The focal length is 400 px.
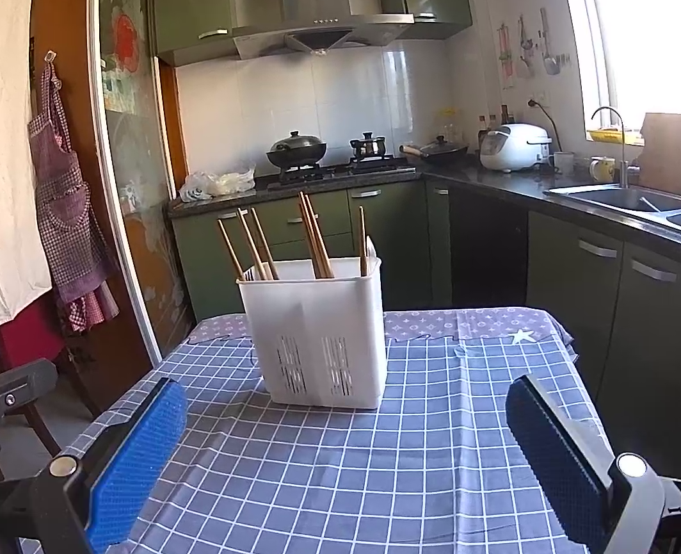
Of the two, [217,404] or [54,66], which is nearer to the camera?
[217,404]

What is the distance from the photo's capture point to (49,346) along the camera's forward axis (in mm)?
1211

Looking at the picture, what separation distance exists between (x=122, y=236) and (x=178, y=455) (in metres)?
1.089

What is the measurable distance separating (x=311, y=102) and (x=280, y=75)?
25.6 cm

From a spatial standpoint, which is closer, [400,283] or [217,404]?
[217,404]

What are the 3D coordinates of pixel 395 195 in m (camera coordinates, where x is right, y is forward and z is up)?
(0.269, 1.905, 0.403)

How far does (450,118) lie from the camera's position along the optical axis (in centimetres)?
227.7

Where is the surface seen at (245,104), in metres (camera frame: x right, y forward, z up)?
(-0.565, 2.140, 1.025)

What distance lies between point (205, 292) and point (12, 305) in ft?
3.570

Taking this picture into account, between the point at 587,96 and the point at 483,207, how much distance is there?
28.84 inches

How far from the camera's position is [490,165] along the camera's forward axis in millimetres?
1615

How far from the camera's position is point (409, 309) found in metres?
2.133

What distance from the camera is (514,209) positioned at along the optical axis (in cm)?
115.2

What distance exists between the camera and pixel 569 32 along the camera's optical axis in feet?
4.047

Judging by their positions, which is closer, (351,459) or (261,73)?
(351,459)

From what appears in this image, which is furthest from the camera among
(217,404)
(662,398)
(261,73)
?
(261,73)

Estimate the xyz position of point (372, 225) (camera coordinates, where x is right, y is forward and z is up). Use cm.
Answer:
(16.0, 194.2, 25.3)

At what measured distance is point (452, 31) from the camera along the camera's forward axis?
6.486ft

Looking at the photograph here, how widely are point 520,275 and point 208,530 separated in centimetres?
116.7

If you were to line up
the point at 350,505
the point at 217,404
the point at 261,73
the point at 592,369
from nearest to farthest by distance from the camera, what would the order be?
the point at 350,505
the point at 217,404
the point at 592,369
the point at 261,73

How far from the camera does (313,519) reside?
28.4 centimetres

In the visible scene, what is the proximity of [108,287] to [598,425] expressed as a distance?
1510 millimetres

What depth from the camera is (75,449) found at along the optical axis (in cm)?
36.7
